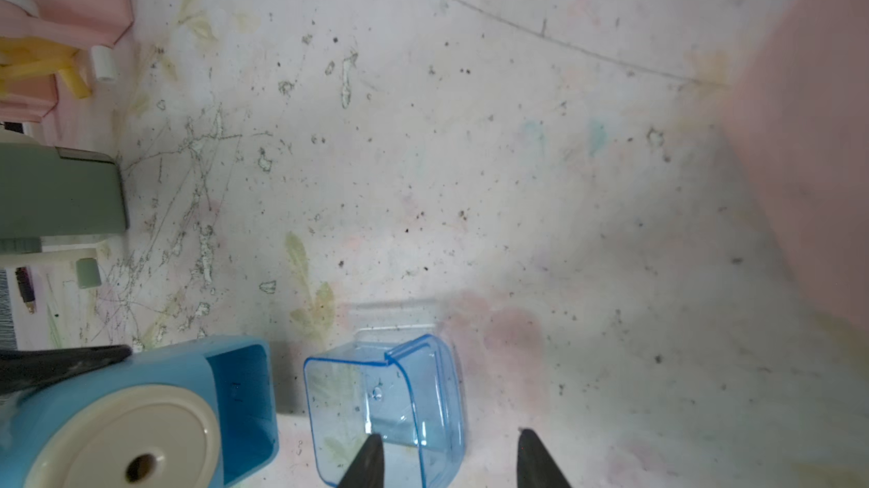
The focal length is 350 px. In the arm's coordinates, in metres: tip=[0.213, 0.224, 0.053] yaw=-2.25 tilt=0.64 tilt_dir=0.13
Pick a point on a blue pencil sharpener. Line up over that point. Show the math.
Blue pencil sharpener: at (101, 455)
Spot straight below the gripper: (501, 393)
Gap right in the image ≈ -0.098 m
Gap up in the image ≈ -0.009 m
Image right, in the arm's axes = (cos(yaw), sin(yaw)) = (cos(-2.25), sin(-2.25)) = (-0.628, -0.778)
Image up, in the arm's axes = (-sin(yaw), cos(yaw)) = (0.778, -0.628)
Move = gap right × image right + gap up × image up = -0.098 × (-0.628, -0.778) + (-0.009) × (0.778, -0.628) = (0.055, 0.082) m
Target = tip + move = (0.213, 0.224) + (0.055, 0.082) = (0.268, 0.306) m
Distance to move = √(0.055² + 0.082²) = 0.099 m
Already lined up (within 0.02 m)? 0.099 ≥ 0.02, so no
